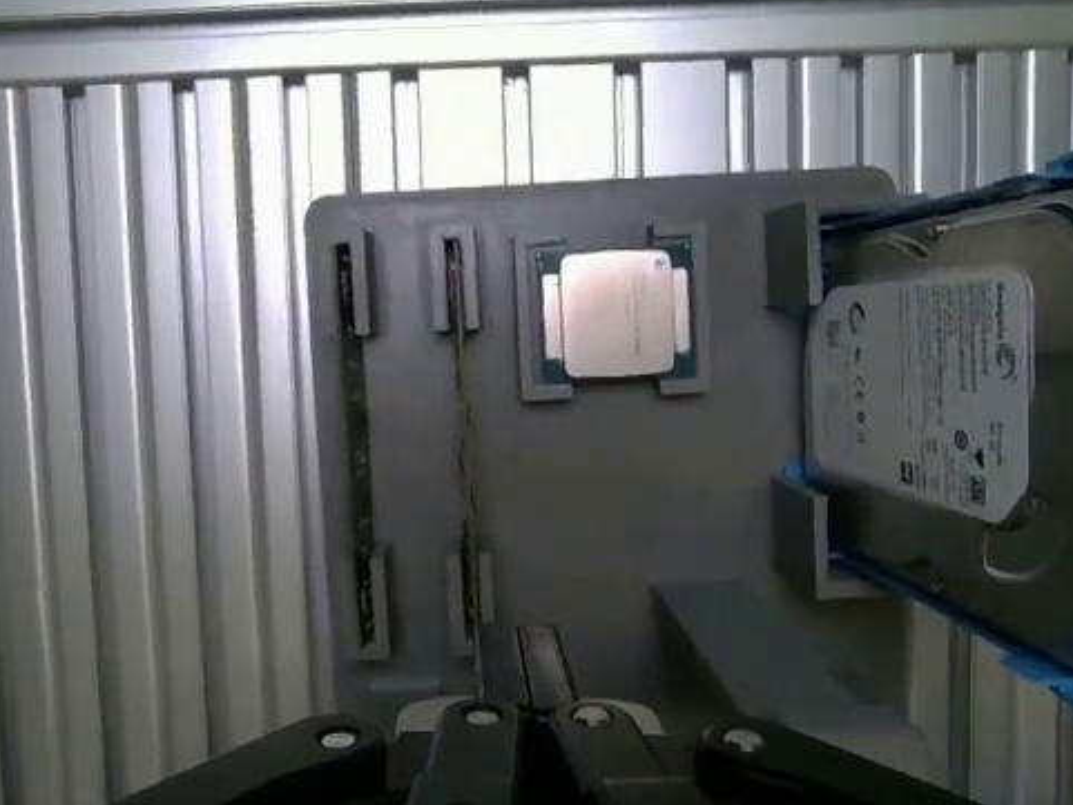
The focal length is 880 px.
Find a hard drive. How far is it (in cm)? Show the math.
Position in the image: (978, 360)
Edges: (974, 210), (982, 623)
Span in pixels = √((982 − 974)² + (623 − 210)²) = 413 px
Actual span ≈ 9.8 cm
Depth = focal length × actual span ÷ span in pixels = 880 × 9.8 ÷ 413 = 20.9 cm
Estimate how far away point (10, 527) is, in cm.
32.6
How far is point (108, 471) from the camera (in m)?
0.33
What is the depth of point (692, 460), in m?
0.31
